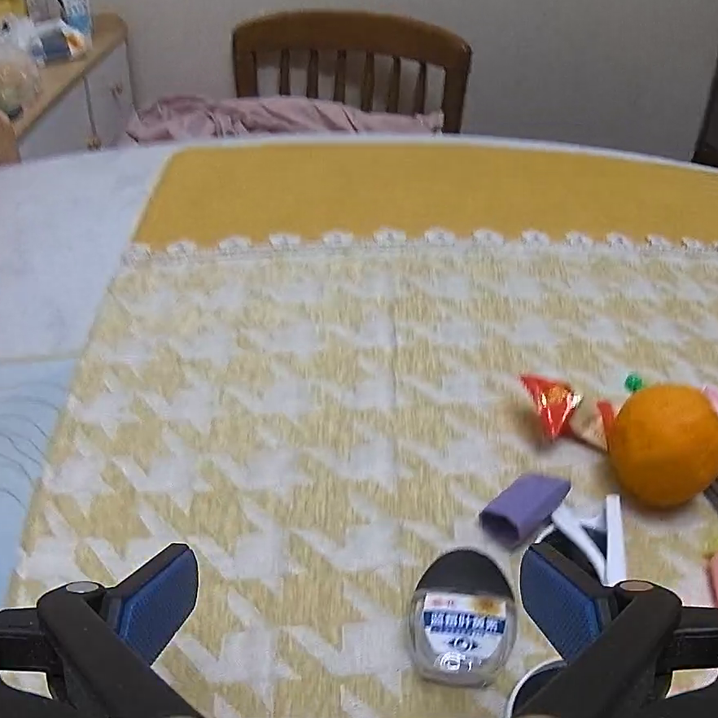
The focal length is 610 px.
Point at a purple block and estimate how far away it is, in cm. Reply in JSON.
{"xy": [523, 505], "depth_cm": 23.5}
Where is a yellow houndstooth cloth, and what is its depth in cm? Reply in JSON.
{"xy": [283, 386], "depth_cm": 30.1}
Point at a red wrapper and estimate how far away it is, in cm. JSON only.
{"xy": [548, 399], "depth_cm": 26.8}
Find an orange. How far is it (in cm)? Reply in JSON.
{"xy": [667, 448], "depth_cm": 22.5}
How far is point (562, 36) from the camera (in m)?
1.04
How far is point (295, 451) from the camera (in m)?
0.27
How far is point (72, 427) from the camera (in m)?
0.28
